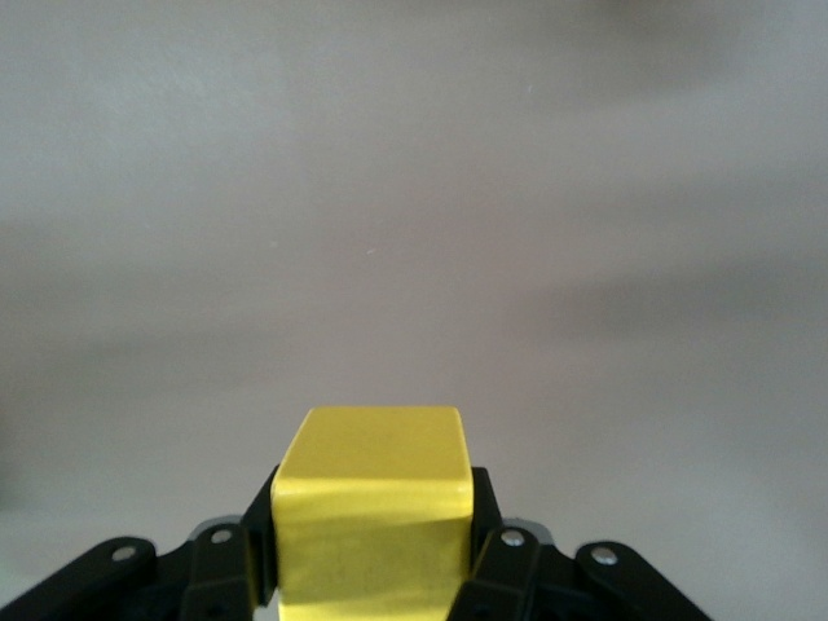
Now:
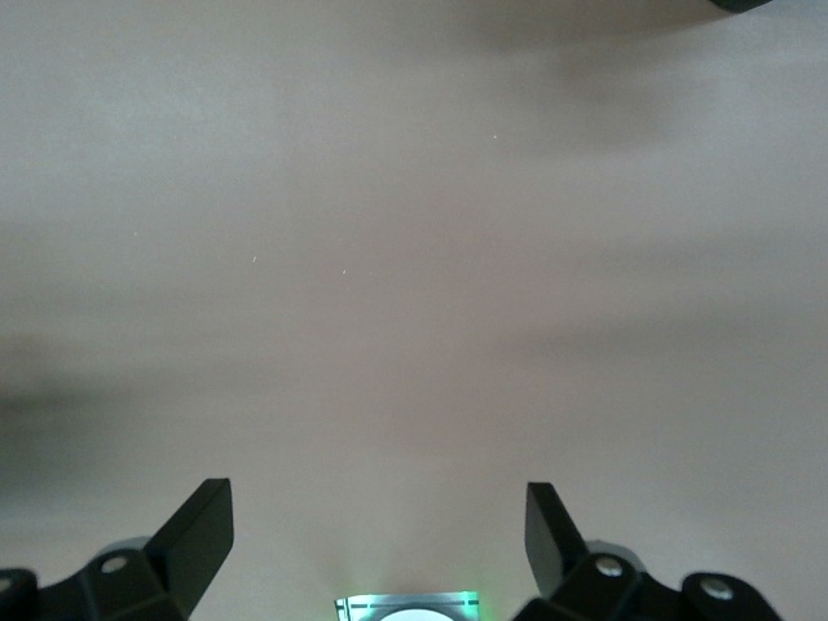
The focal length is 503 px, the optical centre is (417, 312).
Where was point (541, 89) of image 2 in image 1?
[580, 30]
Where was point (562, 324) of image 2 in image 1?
[610, 294]
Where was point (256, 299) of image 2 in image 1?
[278, 286]
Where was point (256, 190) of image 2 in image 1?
[269, 169]
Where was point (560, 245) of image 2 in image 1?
[607, 207]
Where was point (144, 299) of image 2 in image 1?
[161, 293]
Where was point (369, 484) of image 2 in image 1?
hidden
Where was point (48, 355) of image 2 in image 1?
[71, 356]
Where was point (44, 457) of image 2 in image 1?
[79, 458]
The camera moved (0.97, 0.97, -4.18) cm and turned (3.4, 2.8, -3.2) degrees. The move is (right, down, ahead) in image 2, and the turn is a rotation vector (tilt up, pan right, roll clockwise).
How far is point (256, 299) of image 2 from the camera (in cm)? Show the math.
Match in image 1: (278, 286)
Lens distortion: small
Without the rotation = (278, 286) rotated by (-3.4, -2.8, 3.2) degrees = (252, 307)
Disparity in y = 307 - 299 = 8 px, too small to triangulate
Depth by eye ≈ 55.6 cm
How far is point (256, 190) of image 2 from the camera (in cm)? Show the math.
Match in image 1: (269, 169)
Lens distortion: small
Without the rotation = (269, 169) rotated by (-3.4, -2.8, 3.2) degrees = (252, 190)
Disparity in x = 252 - 256 = -4 px, too small to triangulate
Depth by eye ≈ 52.1 cm
